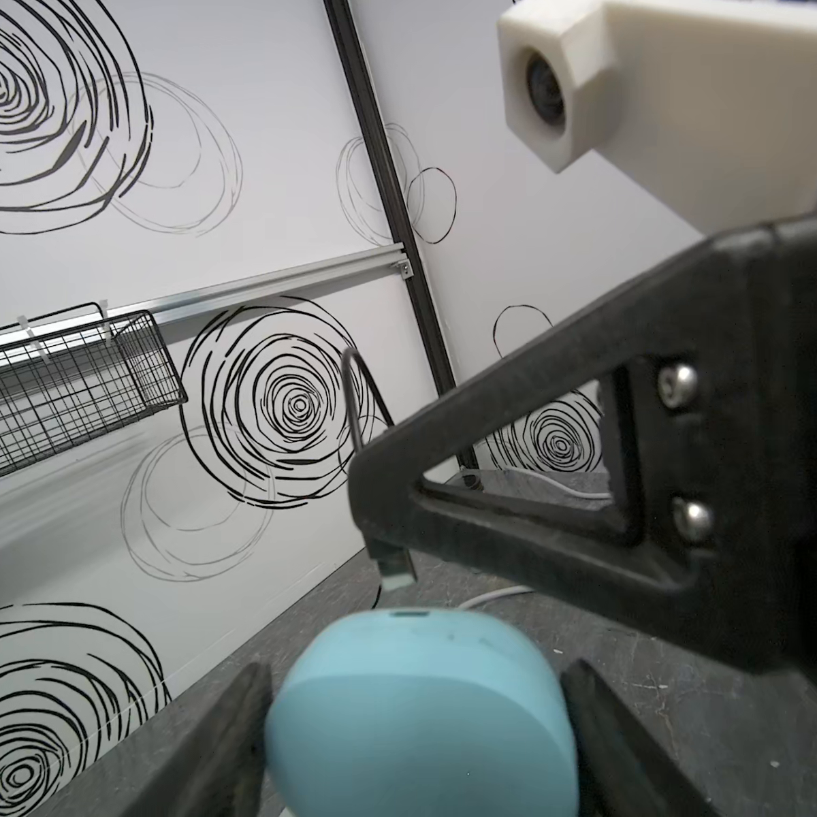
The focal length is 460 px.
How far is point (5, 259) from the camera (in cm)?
49.5
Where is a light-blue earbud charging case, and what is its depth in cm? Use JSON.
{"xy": [419, 710], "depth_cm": 7.2}
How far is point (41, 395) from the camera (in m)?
0.489
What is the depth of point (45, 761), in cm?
50.0
